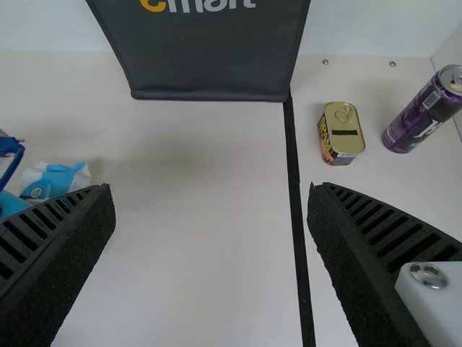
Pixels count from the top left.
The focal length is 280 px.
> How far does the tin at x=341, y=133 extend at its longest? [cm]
About 10.9 centimetres.
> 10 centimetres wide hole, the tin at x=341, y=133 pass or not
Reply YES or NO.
YES.
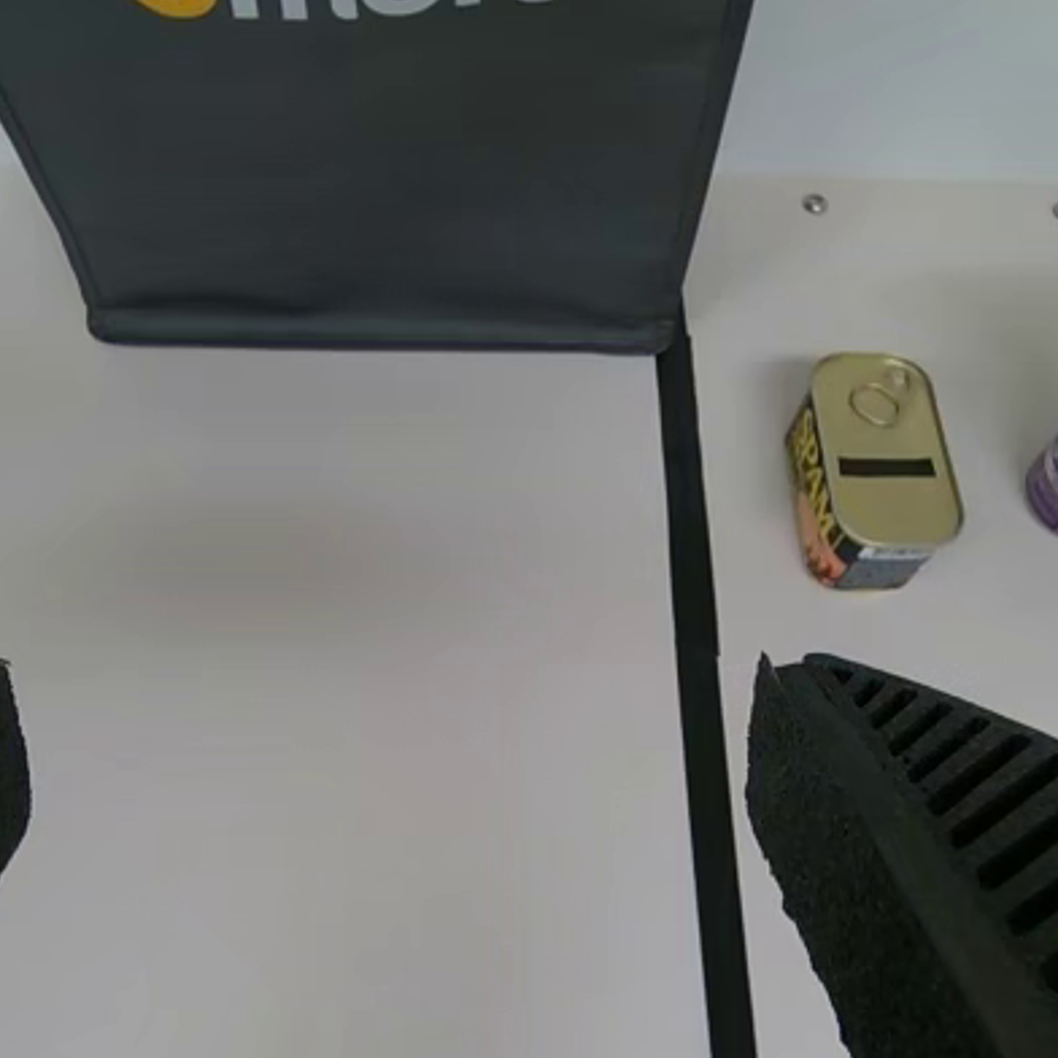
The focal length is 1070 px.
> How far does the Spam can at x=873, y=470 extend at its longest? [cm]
About 10.9 centimetres.
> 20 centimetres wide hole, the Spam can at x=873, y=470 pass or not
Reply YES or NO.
YES.
